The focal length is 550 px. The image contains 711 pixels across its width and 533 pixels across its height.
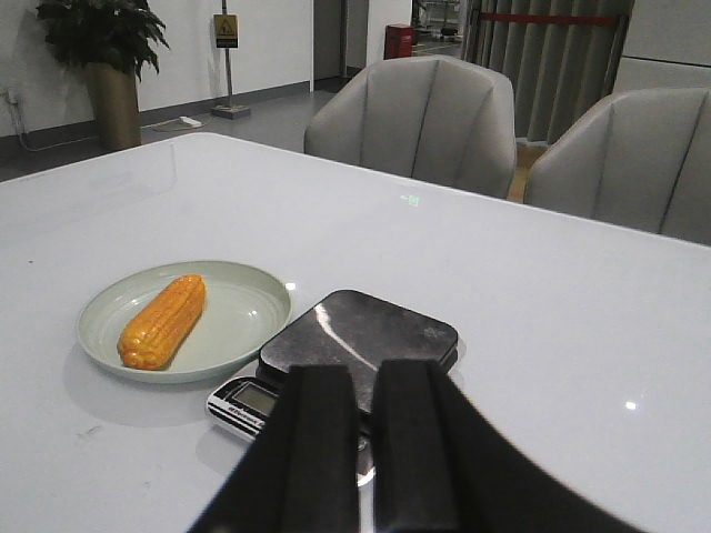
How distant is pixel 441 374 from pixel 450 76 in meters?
1.201

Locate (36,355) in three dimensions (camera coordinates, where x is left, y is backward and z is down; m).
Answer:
(0.288, -0.502, 0.093)

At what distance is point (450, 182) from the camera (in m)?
1.210

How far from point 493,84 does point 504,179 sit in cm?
23.0

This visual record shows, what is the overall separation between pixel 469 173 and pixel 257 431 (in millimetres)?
868

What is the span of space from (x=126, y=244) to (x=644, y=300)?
63.4cm

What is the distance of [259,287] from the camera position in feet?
1.939

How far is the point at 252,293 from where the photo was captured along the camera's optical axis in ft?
1.929

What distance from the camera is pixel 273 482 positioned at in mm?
75

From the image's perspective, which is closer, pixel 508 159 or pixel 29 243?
pixel 29 243

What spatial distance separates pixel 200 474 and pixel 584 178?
92.2cm

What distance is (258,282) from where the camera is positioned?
23.37 inches

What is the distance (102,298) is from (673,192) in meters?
0.992

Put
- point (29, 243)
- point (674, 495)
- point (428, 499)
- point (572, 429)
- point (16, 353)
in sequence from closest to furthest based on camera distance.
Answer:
point (428, 499) → point (674, 495) → point (572, 429) → point (16, 353) → point (29, 243)

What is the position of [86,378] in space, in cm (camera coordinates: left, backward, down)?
(23.0, -47.7, 10.8)

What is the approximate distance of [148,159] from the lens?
3.353 ft

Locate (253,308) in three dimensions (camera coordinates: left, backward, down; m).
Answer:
(0.103, -0.569, 0.057)

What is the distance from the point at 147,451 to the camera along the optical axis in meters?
0.409

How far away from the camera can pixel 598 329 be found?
57.5 centimetres

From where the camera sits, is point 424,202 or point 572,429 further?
point 424,202

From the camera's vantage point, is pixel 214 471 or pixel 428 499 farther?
pixel 214 471

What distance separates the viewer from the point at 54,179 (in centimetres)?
91.2

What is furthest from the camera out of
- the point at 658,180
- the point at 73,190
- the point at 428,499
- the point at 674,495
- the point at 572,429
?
the point at 658,180
